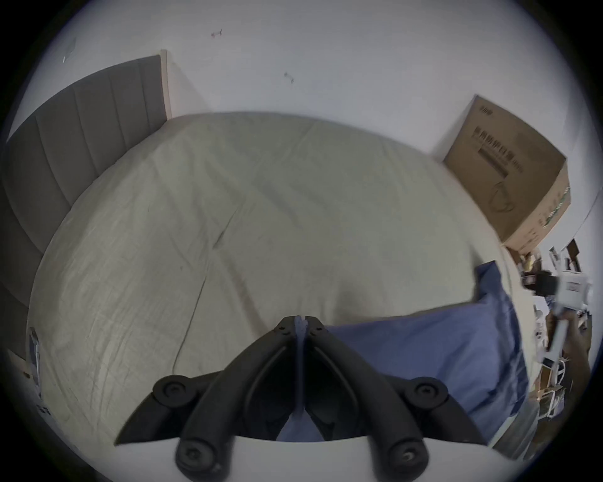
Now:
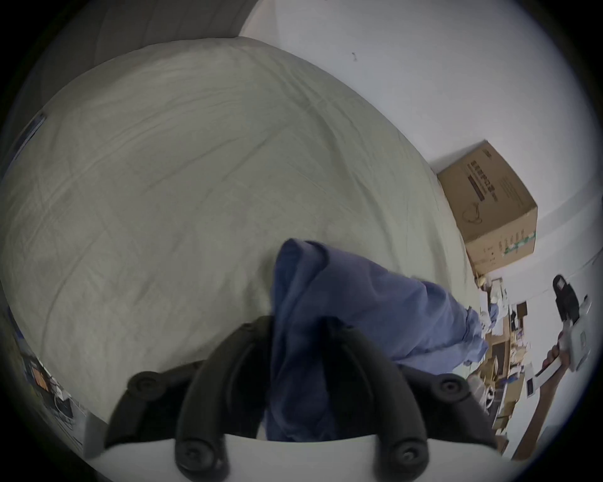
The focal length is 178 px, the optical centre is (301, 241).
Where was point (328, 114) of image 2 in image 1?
[242, 237]
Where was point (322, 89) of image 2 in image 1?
[246, 165]
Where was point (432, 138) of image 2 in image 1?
[421, 125]
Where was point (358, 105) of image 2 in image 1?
[312, 144]
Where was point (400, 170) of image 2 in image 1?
[389, 244]
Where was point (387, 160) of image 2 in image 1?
[361, 247]
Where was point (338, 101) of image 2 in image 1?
[272, 172]
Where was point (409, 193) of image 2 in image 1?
[408, 286]
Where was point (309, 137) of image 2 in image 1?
[203, 344]
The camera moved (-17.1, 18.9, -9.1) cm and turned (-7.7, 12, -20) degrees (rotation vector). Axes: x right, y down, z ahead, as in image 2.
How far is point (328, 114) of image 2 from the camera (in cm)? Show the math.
Match in image 1: (242, 237)
Lens distortion: too large to triangulate
Depth ≈ 30.4 cm
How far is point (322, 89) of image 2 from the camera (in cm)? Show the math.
Match in image 1: (246, 165)
Lens distortion: too large to triangulate
Depth ≈ 38.8 cm
